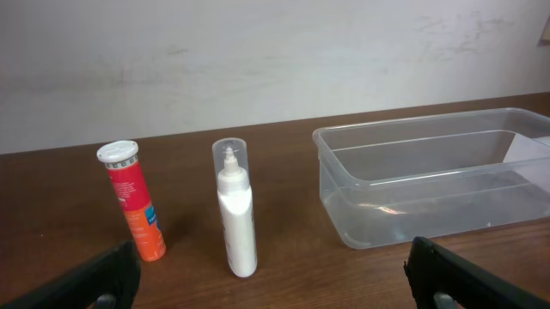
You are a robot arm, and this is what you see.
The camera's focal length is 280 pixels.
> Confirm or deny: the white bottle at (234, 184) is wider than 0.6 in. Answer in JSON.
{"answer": true}
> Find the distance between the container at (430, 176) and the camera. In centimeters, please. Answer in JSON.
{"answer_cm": 26.7}
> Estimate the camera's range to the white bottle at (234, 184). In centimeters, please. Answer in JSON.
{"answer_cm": 23.9}
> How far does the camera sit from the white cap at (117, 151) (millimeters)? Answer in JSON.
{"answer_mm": 250}
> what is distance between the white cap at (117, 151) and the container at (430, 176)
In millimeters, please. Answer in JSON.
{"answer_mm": 294}
